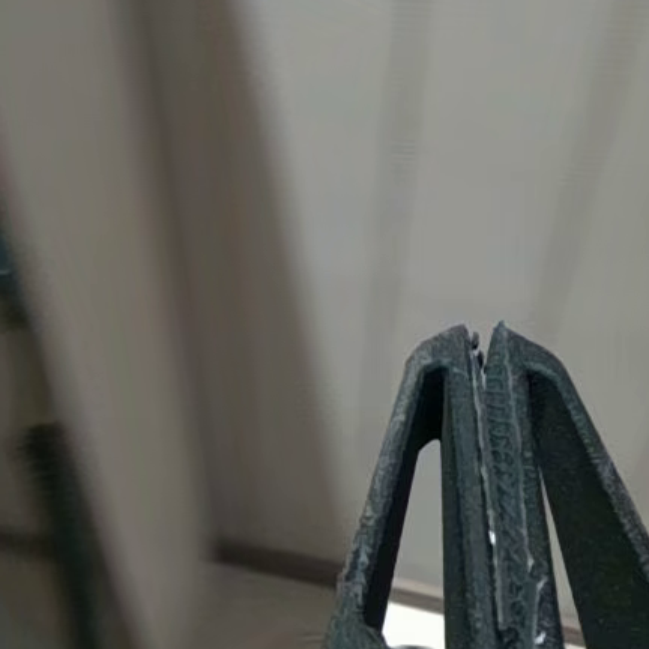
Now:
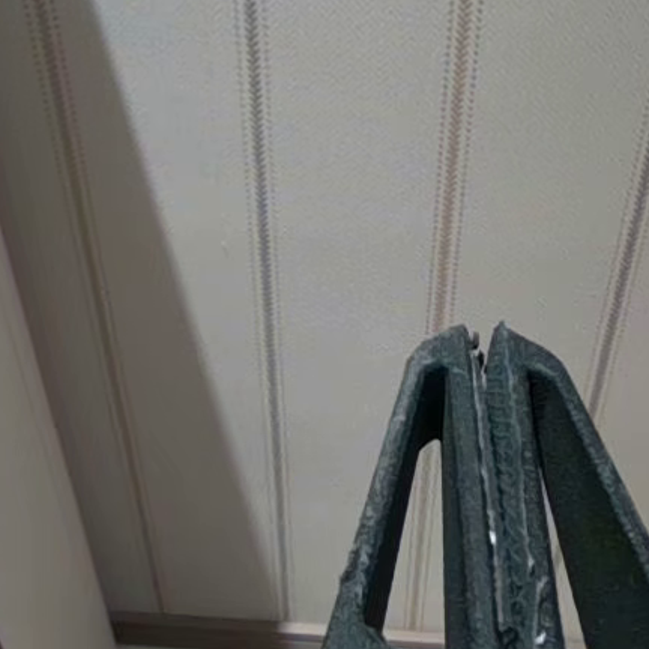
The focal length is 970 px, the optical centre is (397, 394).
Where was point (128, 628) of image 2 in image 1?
[228, 554]
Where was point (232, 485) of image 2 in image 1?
[332, 465]
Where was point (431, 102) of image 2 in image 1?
[555, 218]
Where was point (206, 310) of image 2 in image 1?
[331, 336]
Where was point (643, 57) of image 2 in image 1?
out of view
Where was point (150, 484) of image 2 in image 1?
[262, 451]
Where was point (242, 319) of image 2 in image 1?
[361, 348]
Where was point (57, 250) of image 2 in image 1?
[209, 271]
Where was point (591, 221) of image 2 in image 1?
out of view
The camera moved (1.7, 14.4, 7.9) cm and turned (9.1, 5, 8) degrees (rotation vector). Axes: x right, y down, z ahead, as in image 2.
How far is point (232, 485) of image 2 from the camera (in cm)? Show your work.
Same point in image 1: (332, 465)
Lens distortion: small
With the camera's turn undone = (332, 465) rotated by (-9.1, -5, -8) degrees = (266, 639)
Parallax in y = 639 − 485 = 154 px
Pixels from centre = 639 − 394 = 245 px
Depth = (focal length × move down − pixels from centre × move ahead) / parallax = (970 × 14.4 − 245 × 7.9) / 154 = (13968 − 1935.5) / 154 = 12032.5 / 154 = 78.1 cm
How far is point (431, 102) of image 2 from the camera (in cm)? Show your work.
Same point in image 1: (555, 218)
Lens distortion: small
With the camera's turn undone = (555, 218) rotated by (-9.1, -5, -8) degrees = (453, 361)
Parallax in y = 361 − 102 = 259 px
Pixels from centre = 361 − 394 = -33 px
Depth = (focal length × move down − pixels from centre × move ahead) / parallax = (970 × 14.4 − (-33) × 7.9) / 259 = (13968 − (-260.7)) / 259 = 14228.7 / 259 = 54.9 cm
